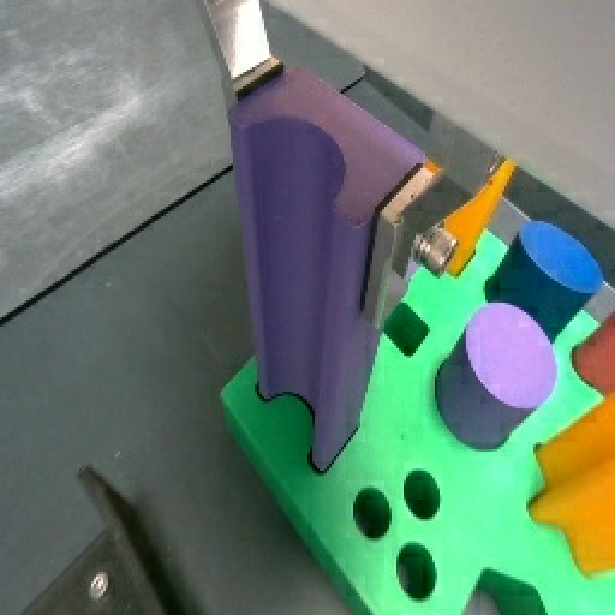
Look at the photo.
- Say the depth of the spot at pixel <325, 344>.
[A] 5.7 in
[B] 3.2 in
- A
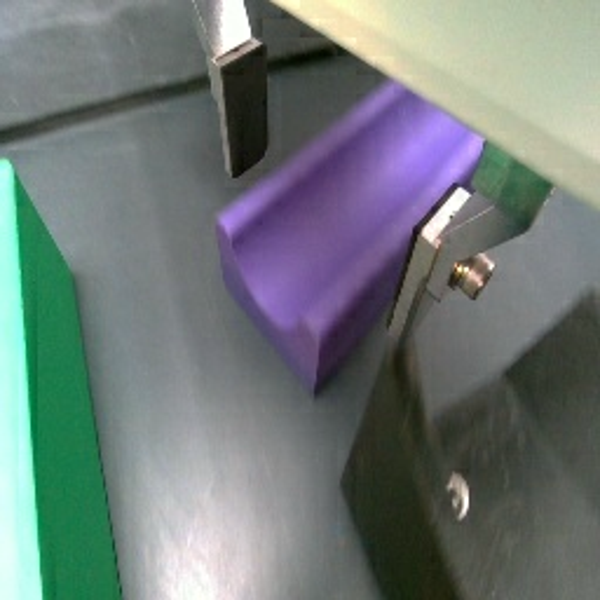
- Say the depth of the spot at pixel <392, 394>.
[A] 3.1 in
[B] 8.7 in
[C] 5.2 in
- A
